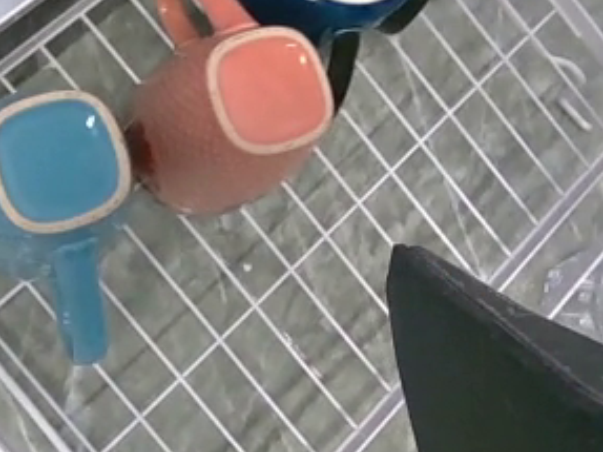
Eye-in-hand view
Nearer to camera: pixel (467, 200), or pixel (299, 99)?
pixel (299, 99)
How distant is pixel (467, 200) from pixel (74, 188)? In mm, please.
300
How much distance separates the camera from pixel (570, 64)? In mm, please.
564
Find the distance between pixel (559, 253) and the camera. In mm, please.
549
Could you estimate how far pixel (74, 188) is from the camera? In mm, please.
287
